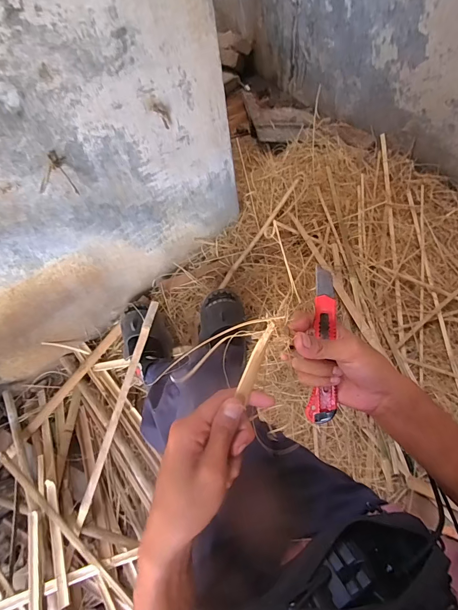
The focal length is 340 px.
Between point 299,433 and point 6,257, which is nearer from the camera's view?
point 6,257

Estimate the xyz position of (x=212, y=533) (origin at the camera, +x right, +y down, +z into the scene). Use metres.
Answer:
(-0.020, 0.295, 0.424)

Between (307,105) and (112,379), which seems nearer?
(112,379)

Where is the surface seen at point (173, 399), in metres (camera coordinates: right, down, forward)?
(-0.087, 0.153, 0.543)

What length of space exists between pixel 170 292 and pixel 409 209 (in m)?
0.849

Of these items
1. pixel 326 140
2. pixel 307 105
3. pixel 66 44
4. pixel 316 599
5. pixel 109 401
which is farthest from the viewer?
pixel 307 105

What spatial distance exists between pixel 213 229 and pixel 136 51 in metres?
0.543

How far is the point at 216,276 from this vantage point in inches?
44.58

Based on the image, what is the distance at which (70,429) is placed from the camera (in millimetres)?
980

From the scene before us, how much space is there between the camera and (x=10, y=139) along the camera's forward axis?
64.1cm

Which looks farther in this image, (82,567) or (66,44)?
(82,567)

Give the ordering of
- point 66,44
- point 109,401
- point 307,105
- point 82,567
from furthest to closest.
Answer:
point 307,105 → point 109,401 → point 82,567 → point 66,44

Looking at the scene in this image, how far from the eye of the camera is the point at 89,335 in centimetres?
109.4

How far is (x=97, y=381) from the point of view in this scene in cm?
104.2

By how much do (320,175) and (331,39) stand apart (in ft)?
1.664

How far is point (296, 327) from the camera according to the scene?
0.330m

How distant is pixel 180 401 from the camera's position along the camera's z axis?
53.4 cm

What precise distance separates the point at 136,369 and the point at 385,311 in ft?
2.393

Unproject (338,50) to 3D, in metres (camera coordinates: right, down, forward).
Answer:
(0.405, -0.929, 1.289)

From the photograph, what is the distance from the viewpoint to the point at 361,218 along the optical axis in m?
1.154

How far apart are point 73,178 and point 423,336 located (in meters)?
0.988

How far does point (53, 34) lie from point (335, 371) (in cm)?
67.5

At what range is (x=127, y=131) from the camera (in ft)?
2.501
